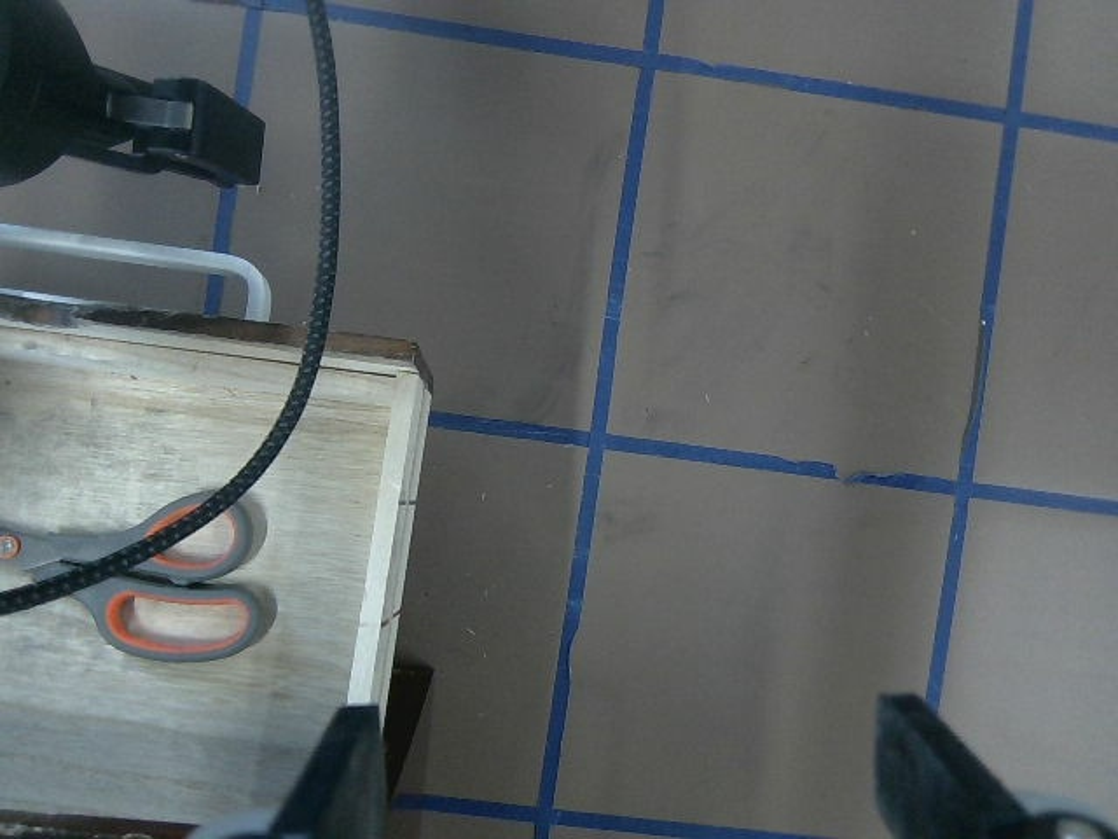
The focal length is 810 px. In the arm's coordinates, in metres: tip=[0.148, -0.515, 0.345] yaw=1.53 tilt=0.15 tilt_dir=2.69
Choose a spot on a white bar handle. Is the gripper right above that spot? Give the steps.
White bar handle: at (21, 236)
Spot straight below the gripper: (553, 536)
Error right in the picture ≈ -0.237 m
Error up in the picture ≈ 0.152 m
Picture right, in the arm's axes = (cos(yaw), sin(yaw)) = (cos(1.53), sin(1.53)) = (0.041, 0.999)
Picture up, in the arm's axes = (-sin(yaw), cos(yaw)) = (-0.999, 0.041)
Move = error right * picture right + error up * picture up = -0.237 * (0.041, 0.999) + 0.152 * (-0.999, 0.041) = (-0.162, -0.231) m
New position = tip + move = (0.148, -0.515) + (-0.162, -0.231) = (-0.014, -0.746) m
Distance to move = sqrt((-0.162)^2 + (-0.231)^2) = 0.282 m
Lined up (within 0.02 m)? 0.282 >= 0.02, so no
